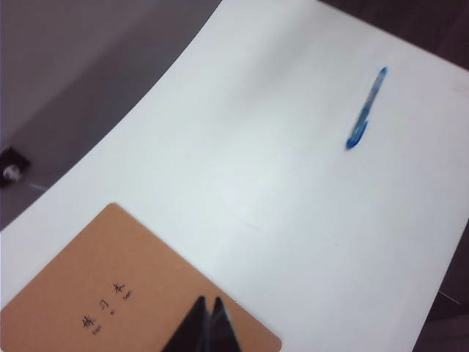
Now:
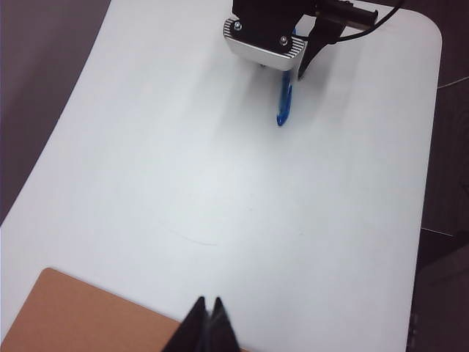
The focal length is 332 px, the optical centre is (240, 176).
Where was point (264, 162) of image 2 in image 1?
[322, 174]
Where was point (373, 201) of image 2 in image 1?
[410, 239]
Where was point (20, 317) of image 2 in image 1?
[80, 235]
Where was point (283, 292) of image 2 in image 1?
[307, 290]
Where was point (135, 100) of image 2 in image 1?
[225, 87]
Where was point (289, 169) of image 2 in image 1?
[342, 188]
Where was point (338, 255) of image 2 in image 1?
[364, 275]
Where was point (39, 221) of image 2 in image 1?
[118, 161]
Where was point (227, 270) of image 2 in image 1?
[263, 255]
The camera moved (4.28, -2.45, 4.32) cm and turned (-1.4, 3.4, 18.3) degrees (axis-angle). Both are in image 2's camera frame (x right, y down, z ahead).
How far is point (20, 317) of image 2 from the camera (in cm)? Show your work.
Same point in image 1: (80, 235)
Lens distortion: small
Corrected for the turn = (80, 235) rotated by (1.4, -3.4, -18.3) degrees = (83, 280)
Parallax in x = 83 - 20 = 63 px
Pixels from centre = 83 - 240 = -157 px
Depth = (focal length · move right - pixels from centre · move ahead) / parallax = (332 · 4.28 - (-157) · 4.32) / 63 = (1420.96 - (-678.24)) / 63 = 2099.2 / 63 = 33.3 cm
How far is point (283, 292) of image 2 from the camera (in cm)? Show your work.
Same point in image 1: (307, 290)
Lens distortion: small
Corrected for the turn = (307, 290) rotated by (1.4, -3.4, -18.3) degrees = (317, 257)
Parallax in y = 257 - 292 = -35 px
Pixels from centre = 257 - 176 = 81 px
Depth = (focal length · move down - pixels from centre · move ahead) / parallax = (332 · (-2.45) - 81 · 4.32) / (-35) = (-813.4 - 349.92) / (-35) = -1163.32 / (-35) = 33.2 cm
